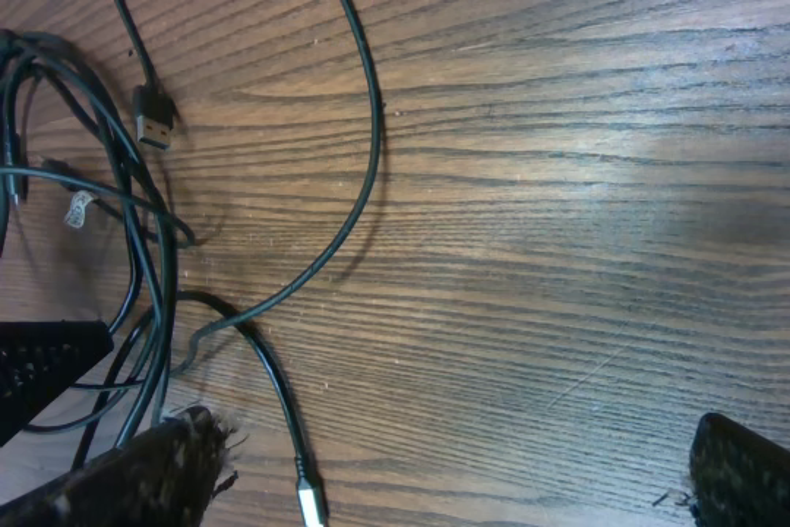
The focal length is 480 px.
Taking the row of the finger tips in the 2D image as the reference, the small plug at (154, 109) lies above it.
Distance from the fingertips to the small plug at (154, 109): 21.3 cm.
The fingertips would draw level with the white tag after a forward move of 18.2 cm.
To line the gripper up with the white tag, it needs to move 22.4 cm to the left.
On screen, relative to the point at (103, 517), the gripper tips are higher.
